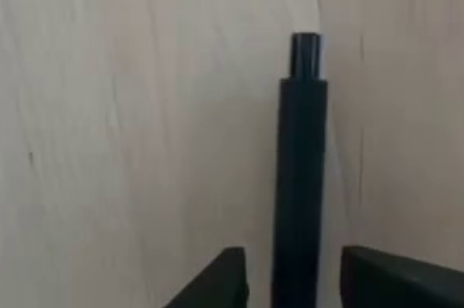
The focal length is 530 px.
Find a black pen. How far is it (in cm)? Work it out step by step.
Location: (297, 232)
Edges: (273, 253), (319, 255)
Apparent size = sqrt((319 - 273)^2 + (255 - 253)^2) = 46 px
Real size ≈ 1.0 cm
Distance from the camera = focal length * real size / apparent size = 530 * 1.0 / 46 = 11.5 cm
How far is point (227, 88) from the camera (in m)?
0.12
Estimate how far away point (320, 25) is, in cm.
11.8
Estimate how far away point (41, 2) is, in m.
0.12
